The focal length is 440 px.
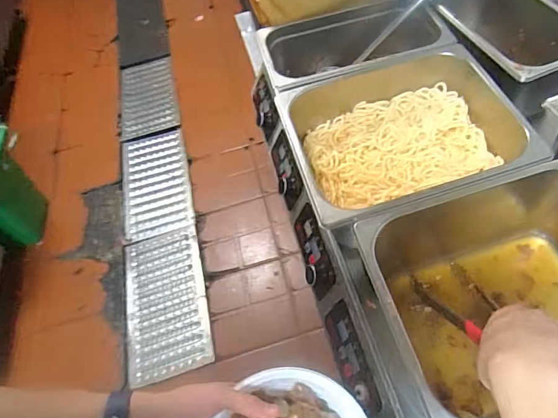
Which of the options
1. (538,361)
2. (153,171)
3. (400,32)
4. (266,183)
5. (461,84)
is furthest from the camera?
(153,171)

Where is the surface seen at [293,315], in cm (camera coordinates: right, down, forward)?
(5.4, 37.0, 154.7)

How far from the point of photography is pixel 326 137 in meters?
0.723

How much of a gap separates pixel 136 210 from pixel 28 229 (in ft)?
1.357

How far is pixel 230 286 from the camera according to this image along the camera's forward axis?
1691 mm

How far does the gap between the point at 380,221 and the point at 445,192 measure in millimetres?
92

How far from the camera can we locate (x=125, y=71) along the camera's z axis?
270.5 centimetres

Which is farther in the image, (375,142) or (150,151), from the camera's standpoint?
(150,151)

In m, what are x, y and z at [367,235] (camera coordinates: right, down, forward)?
(0.109, 0.032, 0.531)

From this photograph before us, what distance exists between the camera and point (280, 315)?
1564mm

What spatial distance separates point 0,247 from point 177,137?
2.947ft

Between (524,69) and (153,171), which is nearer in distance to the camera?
(524,69)

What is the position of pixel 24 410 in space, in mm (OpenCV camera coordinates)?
(-223, 176, 417)

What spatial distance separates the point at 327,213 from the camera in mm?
543

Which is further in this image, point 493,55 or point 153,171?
point 153,171

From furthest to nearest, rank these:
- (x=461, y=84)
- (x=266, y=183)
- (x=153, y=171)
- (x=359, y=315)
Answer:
1. (x=153, y=171)
2. (x=266, y=183)
3. (x=461, y=84)
4. (x=359, y=315)

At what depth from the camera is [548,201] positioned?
571 mm

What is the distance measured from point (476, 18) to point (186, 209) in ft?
4.626

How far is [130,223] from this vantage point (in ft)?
6.487

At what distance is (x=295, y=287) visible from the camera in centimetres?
159.3

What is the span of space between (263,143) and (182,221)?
0.522m

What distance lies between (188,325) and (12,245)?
30.15 inches

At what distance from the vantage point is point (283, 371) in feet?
1.546
